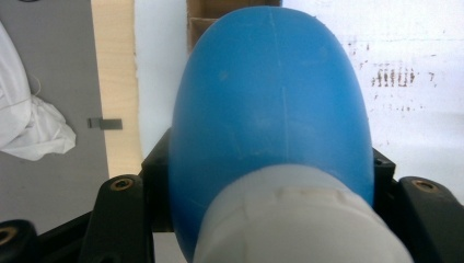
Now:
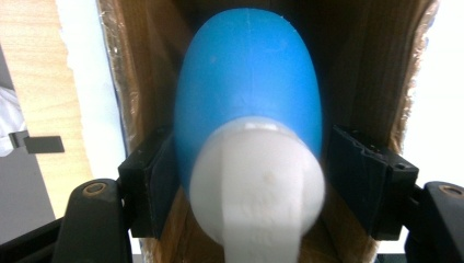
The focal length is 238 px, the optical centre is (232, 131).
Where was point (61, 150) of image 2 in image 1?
[121, 128]
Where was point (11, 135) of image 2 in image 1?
[88, 120]
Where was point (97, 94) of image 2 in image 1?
[149, 93]
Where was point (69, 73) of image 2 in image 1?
[133, 81]
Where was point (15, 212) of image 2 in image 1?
[37, 213]
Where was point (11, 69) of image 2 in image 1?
[100, 78]
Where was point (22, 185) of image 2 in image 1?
[46, 188]
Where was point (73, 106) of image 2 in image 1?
[133, 100]
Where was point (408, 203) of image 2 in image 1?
on the gripper
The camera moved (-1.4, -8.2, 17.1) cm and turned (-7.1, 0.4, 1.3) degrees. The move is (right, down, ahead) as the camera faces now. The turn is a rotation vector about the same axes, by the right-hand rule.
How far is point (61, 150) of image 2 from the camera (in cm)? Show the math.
Match in image 1: (121, 128)
Lens distortion: small
Without the rotation = (121, 128) rotated by (7.1, -0.4, -1.3) degrees = (118, 101)
Parallax in x = 118 - 61 = 57 px
Pixels from centre = 118 - 232 = -114 px
Depth = (focal length * move right - pixels from centre * move ahead) / parallax = (238 * (-1.4) - (-114) * 17.1) / 57 = (-333.2 - (-1949.4)) / 57 = 1616.2 / 57 = 28.4 cm
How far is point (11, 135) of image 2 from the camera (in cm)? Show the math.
Match in image 1: (88, 120)
Lens distortion: small
Without the rotation = (88, 120) rotated by (7.1, -0.4, -1.3) degrees = (83, 93)
Parallax in x = 83 - 11 = 72 px
Pixels from centre = 83 - 232 = -149 px
Depth = (focal length * move right - pixels from centre * move ahead) / parallax = (238 * (-1.4) - (-149) * 17.1) / 72 = (-333.2 - (-2547.9)) / 72 = 2214.7 / 72 = 30.8 cm
